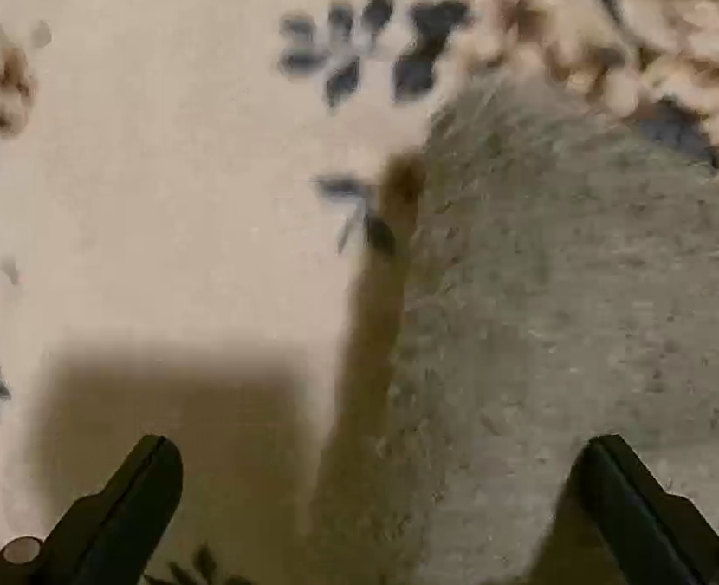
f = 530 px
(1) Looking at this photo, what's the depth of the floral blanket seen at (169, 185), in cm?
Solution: 20.7 centimetres
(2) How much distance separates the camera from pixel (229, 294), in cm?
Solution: 19.8 centimetres
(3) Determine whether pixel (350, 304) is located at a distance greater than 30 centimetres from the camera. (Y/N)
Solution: N
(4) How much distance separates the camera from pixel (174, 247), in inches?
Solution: 8.0 inches
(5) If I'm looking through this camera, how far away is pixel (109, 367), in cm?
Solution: 19.6 centimetres
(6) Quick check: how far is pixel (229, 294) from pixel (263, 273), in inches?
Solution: 0.6 inches
